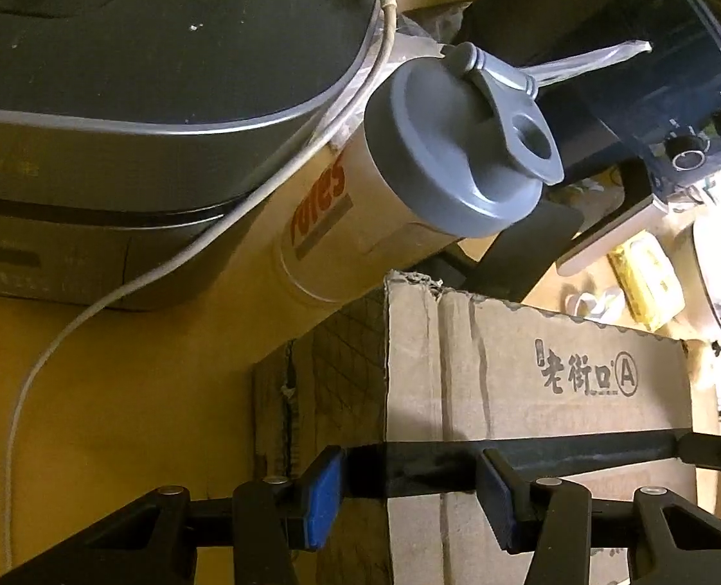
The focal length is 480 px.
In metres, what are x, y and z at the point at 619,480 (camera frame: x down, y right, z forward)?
(0.087, 0.122, 0.188)

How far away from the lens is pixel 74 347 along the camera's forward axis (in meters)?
0.25

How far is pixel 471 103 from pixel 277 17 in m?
0.09

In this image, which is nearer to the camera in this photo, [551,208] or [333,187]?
[333,187]

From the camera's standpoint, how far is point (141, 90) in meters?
0.11

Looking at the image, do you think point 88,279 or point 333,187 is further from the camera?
point 333,187

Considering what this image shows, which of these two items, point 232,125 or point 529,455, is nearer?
point 232,125

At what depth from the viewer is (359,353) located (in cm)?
15.8

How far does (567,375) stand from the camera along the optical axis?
0.18 metres

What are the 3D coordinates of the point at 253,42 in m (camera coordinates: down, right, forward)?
(-0.075, -0.033, 0.125)

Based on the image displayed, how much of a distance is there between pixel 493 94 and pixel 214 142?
0.373ft

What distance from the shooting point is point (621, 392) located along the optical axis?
0.20 meters

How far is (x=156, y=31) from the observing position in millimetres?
111

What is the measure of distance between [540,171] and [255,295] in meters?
0.21

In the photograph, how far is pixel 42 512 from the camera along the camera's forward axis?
0.21m

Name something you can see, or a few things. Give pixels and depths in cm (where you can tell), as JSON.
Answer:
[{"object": "cardboard box", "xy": [536, 385], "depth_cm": 17.2}, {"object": "grey flip lid", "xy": [452, 154], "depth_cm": 18.3}, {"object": "dark rice cooker", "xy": [92, 109], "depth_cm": 9.9}, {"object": "white cable", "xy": [162, 270]}]

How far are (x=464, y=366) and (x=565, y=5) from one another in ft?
1.14

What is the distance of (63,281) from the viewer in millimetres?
181
